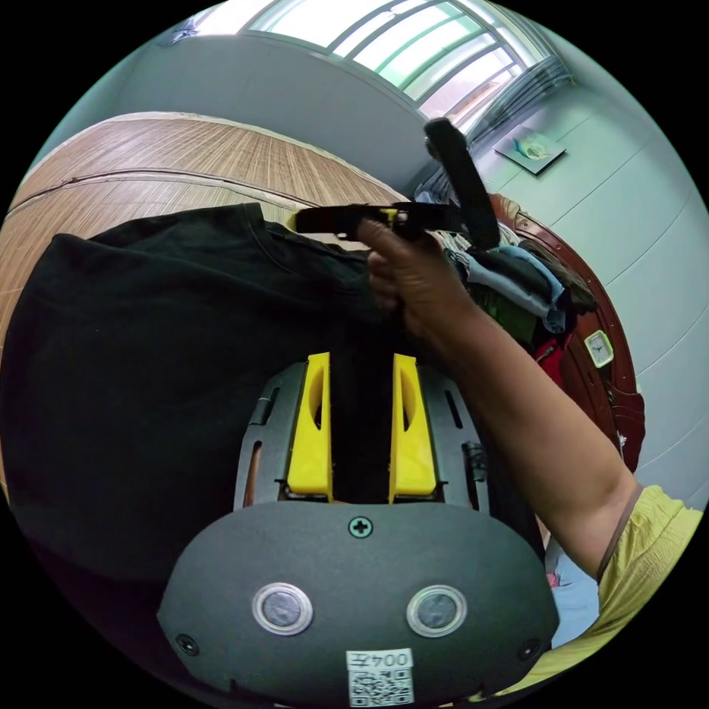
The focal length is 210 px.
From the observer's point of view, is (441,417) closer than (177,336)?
Yes

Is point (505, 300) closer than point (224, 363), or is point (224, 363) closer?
point (224, 363)

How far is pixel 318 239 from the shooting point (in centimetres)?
30.4

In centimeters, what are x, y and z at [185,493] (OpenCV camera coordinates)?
(-9.4, 7.5, 8.0)

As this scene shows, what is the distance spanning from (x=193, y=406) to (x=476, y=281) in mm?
638

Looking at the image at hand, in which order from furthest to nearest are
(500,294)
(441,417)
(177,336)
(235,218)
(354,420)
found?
(500,294)
(235,218)
(354,420)
(177,336)
(441,417)

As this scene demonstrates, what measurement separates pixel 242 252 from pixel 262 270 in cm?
3.2

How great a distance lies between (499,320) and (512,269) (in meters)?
0.162

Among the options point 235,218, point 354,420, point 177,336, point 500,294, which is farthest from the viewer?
point 500,294

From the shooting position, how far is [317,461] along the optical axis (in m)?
0.067

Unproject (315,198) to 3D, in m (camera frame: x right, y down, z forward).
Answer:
(-0.086, -0.336, 0.390)

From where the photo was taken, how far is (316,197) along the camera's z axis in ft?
1.291

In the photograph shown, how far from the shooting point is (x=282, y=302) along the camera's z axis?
18.7 cm

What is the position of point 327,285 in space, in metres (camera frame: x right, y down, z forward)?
(-0.031, -0.079, 0.238)

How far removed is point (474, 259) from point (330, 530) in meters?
0.677

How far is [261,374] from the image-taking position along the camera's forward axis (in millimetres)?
147

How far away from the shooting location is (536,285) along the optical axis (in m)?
0.494

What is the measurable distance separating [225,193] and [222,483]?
14.51 inches

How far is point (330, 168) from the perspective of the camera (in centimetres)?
63.6

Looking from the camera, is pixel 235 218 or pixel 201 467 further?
pixel 235 218

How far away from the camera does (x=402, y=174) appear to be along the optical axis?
152.3cm

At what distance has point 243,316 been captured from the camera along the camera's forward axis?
15.7 centimetres

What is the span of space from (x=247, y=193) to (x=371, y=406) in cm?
37.3
